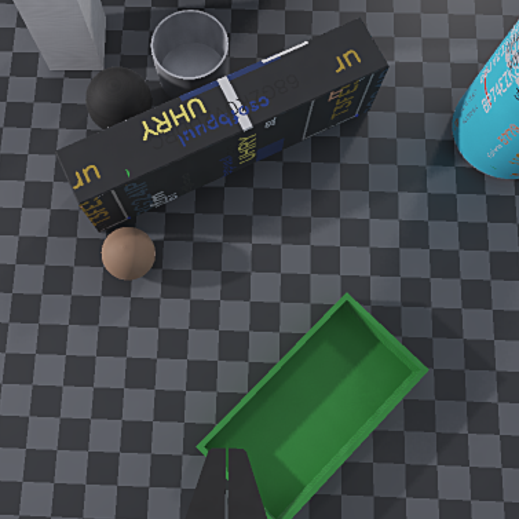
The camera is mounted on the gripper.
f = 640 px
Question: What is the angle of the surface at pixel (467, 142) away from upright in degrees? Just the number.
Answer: 0

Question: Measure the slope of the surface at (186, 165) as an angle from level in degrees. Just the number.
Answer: 90

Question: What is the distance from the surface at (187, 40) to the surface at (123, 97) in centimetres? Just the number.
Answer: 7.4

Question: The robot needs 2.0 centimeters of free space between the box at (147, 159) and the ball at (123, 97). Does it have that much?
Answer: no

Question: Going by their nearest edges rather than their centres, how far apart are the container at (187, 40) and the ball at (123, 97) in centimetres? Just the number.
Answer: 1.0

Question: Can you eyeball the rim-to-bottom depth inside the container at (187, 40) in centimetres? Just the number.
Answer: 3.2

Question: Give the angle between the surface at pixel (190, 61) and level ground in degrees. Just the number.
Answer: 0

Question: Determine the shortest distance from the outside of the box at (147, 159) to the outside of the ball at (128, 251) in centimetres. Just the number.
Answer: 0.9

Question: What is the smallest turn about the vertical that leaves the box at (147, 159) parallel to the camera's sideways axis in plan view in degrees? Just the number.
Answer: 26

